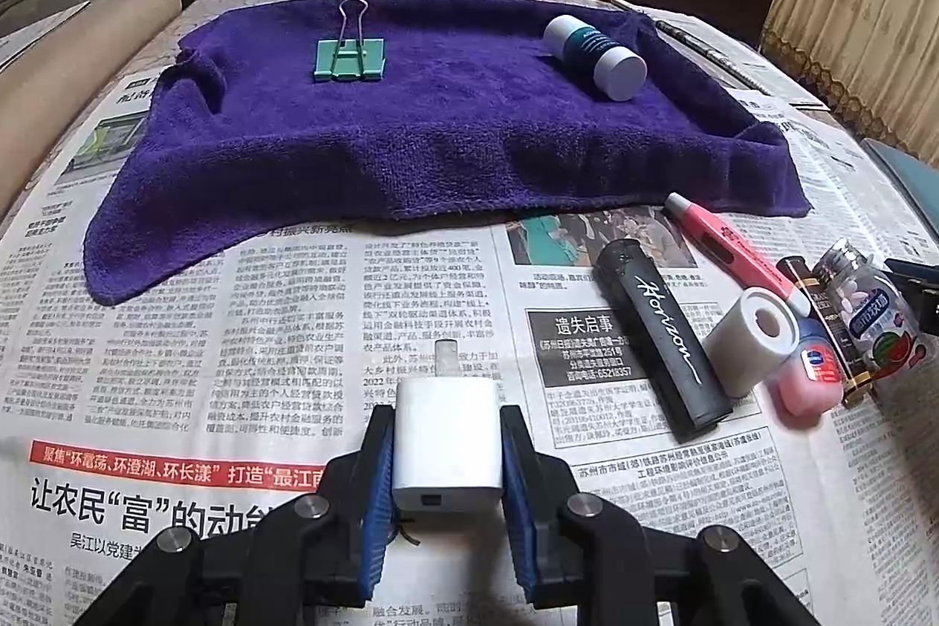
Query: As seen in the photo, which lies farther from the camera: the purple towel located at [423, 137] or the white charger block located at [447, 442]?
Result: The purple towel
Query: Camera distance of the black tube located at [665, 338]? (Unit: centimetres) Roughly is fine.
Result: 14 cm
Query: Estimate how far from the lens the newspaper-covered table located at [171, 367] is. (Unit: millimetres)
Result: 133 mm
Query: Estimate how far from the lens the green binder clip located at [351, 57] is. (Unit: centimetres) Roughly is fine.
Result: 24 cm
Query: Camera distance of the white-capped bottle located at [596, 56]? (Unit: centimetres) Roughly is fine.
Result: 25 cm
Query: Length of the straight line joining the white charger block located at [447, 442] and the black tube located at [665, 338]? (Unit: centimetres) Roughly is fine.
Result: 9 cm
